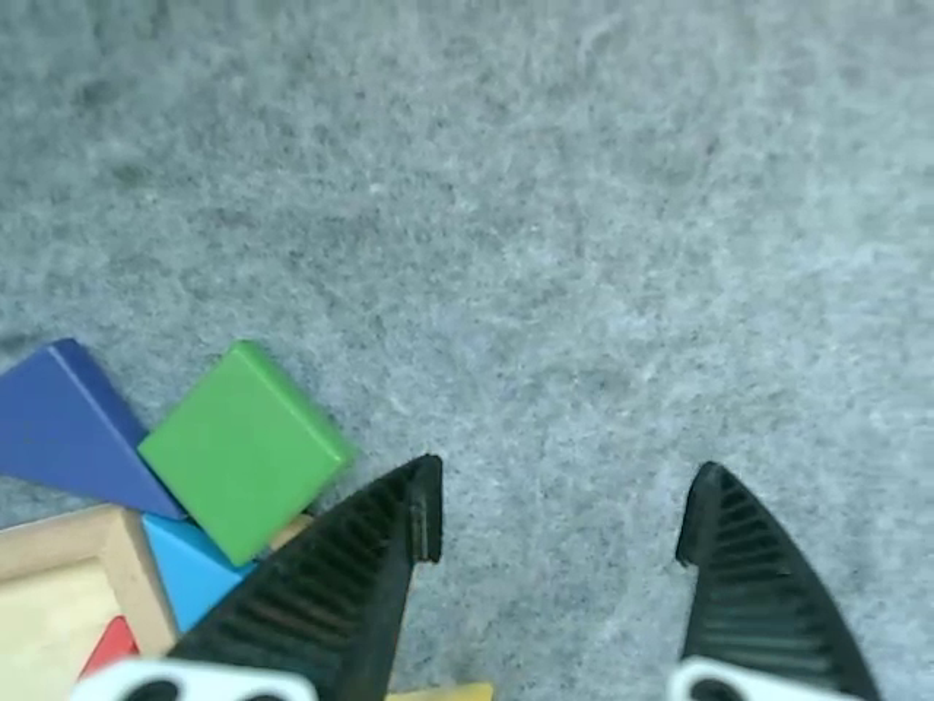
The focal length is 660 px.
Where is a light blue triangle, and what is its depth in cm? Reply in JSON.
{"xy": [196, 573], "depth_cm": 15.1}
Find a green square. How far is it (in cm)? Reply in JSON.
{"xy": [244, 451], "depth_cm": 14.1}
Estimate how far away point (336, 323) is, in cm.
14.5
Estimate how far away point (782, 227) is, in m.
0.134
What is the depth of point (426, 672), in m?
0.161
